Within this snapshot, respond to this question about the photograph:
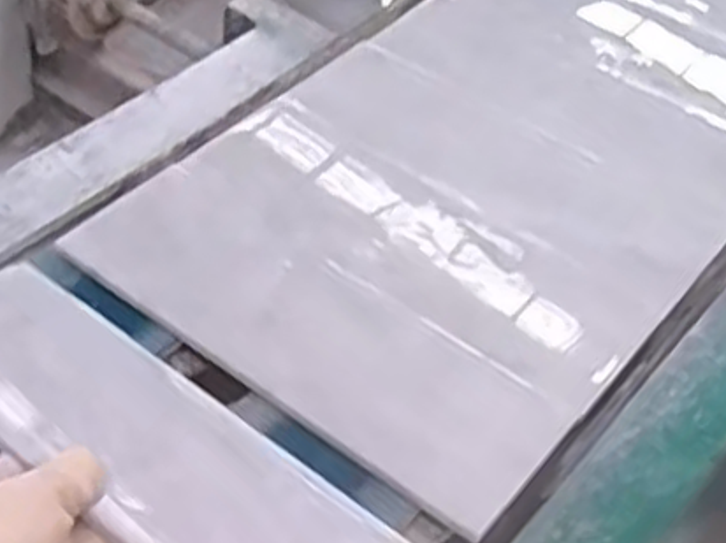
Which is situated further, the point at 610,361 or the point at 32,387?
the point at 610,361

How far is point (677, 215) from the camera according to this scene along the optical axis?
2.425 feet

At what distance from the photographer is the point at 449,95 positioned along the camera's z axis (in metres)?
0.815

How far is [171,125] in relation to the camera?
0.836m

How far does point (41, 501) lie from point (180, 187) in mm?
278

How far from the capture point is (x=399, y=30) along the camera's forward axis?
86.1 centimetres

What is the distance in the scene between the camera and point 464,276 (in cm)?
68.4

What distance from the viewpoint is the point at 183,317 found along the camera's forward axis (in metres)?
0.649

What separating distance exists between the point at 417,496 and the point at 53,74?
1.349 m

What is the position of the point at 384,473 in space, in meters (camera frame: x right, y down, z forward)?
(0.011, 0.106, 0.588)

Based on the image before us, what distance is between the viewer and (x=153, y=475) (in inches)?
21.43

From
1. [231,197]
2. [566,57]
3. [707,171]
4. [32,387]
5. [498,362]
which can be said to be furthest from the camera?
[566,57]

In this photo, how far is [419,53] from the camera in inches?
33.23

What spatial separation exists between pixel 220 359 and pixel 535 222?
0.757 ft

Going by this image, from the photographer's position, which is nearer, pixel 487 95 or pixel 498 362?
pixel 498 362

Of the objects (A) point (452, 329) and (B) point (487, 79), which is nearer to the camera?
(A) point (452, 329)

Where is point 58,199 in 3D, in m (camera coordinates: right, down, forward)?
(-0.204, -0.048, 0.751)

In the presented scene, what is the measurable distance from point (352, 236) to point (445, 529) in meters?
0.195

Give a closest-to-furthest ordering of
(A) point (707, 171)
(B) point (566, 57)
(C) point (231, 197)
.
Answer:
(C) point (231, 197)
(A) point (707, 171)
(B) point (566, 57)

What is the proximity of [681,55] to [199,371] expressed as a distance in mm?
481

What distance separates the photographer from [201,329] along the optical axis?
64.4 cm

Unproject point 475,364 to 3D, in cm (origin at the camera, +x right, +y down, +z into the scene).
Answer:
(6.2, 5.2, 63.0)

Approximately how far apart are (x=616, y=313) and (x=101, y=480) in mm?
320
